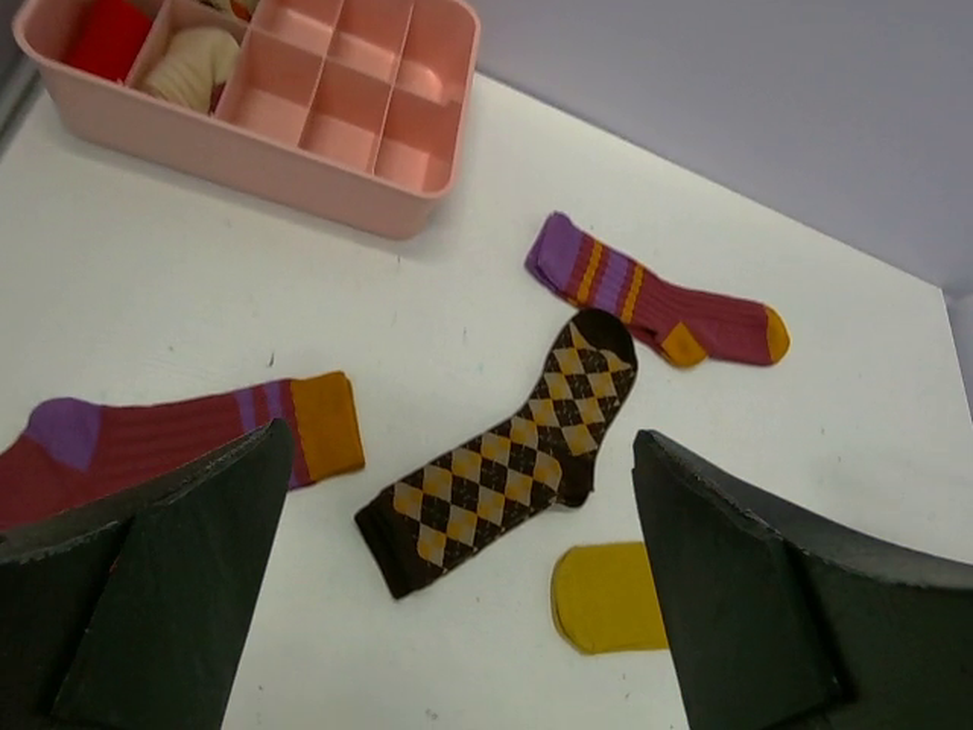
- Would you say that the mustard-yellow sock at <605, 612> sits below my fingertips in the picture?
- Yes.
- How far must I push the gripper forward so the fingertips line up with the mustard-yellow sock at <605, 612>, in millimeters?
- 76 mm.
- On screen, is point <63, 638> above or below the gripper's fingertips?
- Below.
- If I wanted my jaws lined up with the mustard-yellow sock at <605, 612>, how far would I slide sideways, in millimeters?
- Right: 105 mm.
